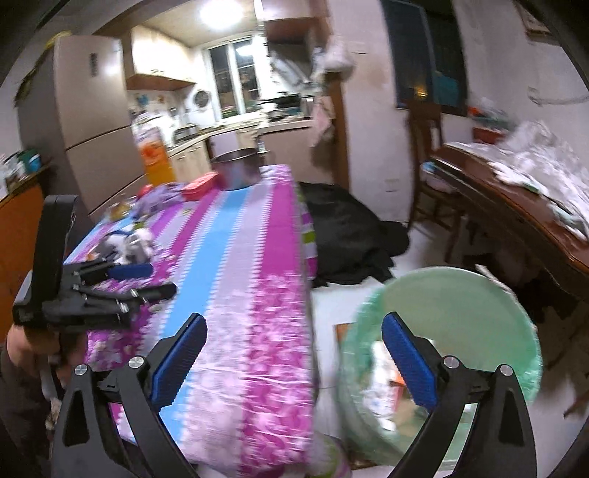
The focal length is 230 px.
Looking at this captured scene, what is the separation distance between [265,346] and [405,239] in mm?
1495

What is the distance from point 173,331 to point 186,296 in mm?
59

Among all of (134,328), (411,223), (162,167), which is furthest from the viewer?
(411,223)

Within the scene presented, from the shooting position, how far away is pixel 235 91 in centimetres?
284.1

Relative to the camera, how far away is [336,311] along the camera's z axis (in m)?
1.140

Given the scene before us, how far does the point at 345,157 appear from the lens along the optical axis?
4.492 ft

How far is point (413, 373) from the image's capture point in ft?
0.245

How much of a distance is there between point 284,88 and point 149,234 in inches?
132.02

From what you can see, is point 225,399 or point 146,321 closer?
point 225,399

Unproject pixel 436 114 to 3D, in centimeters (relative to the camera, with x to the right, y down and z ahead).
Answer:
(100.8, -96.2, 113.6)

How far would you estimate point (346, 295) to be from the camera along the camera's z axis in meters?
1.214

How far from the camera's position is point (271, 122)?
1.754m

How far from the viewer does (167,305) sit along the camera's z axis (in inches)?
10.84

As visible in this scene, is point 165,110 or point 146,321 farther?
point 165,110

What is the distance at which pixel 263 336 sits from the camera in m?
0.226

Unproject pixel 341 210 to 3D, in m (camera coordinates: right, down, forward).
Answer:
(0.301, -0.255, 1.401)

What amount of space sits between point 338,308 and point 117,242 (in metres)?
1.045

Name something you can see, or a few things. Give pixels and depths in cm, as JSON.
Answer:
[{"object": "steel pot", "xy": [236, 167], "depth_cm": 56.0}]
